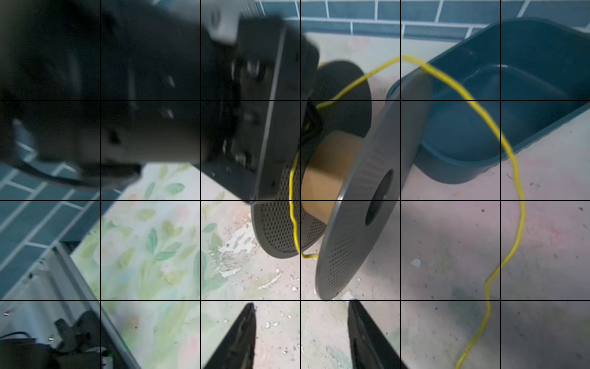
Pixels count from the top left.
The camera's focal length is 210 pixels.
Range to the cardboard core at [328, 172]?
171 millimeters

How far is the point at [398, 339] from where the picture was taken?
233 millimeters

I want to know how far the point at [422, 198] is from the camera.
291 millimeters

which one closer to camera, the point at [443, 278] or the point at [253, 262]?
the point at [443, 278]

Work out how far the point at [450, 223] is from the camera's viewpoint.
268 millimeters

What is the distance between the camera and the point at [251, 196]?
84 millimeters

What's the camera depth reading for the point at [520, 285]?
225 millimeters

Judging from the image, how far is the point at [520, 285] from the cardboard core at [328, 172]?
248 millimeters

